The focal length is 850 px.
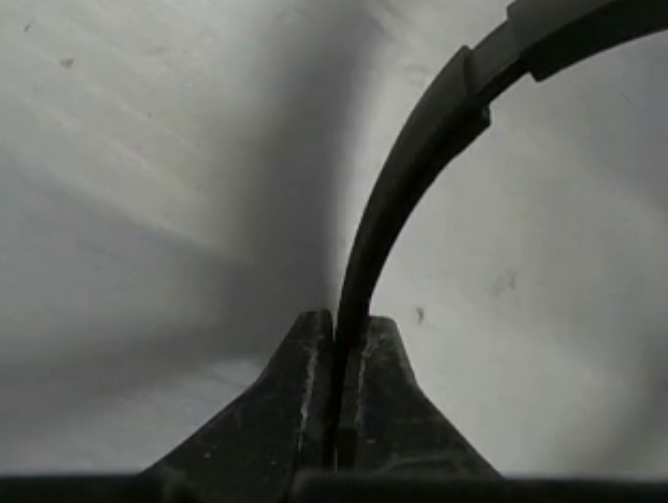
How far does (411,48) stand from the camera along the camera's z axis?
0.14 meters

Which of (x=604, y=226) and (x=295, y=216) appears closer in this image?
(x=295, y=216)

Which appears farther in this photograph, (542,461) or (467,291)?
(542,461)

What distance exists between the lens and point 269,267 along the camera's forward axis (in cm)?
14.9

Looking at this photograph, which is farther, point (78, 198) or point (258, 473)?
point (78, 198)

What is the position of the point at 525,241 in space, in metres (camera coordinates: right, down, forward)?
(0.039, -0.002, 0.171)

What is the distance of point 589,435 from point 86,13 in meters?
0.15

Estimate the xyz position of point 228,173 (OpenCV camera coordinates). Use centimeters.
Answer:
(-1.7, -1.3, 13.9)

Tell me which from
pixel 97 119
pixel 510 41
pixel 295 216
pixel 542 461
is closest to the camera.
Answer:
pixel 510 41

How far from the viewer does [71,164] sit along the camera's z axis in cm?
12.8

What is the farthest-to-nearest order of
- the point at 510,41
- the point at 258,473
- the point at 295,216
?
the point at 295,216
the point at 510,41
the point at 258,473

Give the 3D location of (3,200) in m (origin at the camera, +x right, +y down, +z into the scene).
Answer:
(-0.048, -0.007, 0.126)

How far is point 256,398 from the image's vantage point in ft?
0.34

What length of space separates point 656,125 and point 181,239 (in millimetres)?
102

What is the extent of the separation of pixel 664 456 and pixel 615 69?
0.373 feet

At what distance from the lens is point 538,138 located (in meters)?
0.16

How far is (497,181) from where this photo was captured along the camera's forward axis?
0.16m

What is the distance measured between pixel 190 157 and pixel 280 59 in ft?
0.07

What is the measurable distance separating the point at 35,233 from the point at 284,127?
4.2 cm

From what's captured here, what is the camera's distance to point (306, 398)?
0.10 metres

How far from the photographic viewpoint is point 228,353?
0.500 feet

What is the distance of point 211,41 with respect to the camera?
129 millimetres

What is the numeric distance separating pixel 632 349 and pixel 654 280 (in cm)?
1.8
